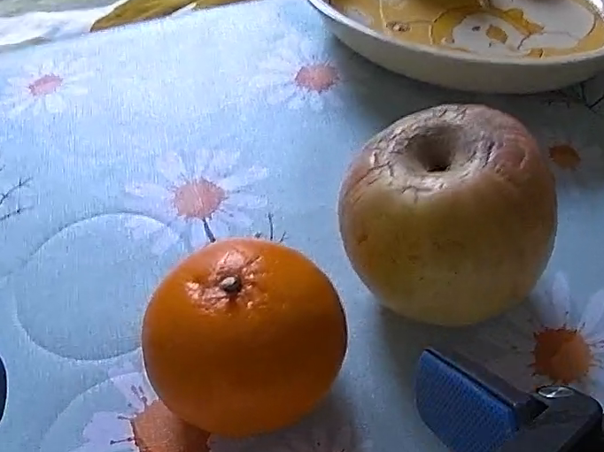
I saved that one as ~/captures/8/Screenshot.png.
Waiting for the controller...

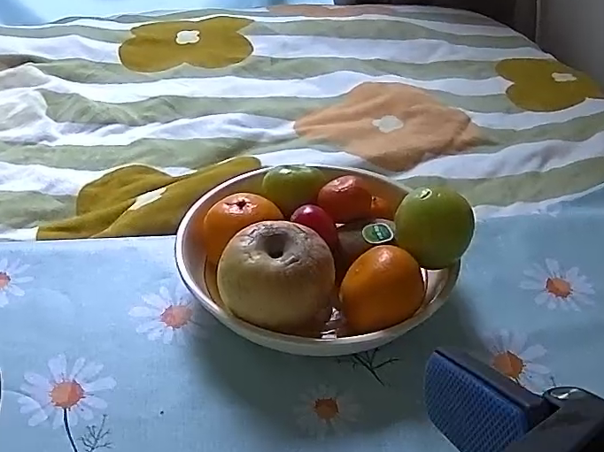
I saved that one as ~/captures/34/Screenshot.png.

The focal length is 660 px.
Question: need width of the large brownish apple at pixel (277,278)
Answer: 7 cm

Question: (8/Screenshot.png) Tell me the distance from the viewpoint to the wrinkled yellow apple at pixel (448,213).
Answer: 18 cm

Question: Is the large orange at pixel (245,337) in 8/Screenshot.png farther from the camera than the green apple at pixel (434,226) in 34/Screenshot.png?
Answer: no

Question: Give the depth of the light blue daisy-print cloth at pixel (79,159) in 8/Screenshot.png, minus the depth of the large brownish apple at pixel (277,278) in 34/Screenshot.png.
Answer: -8 cm

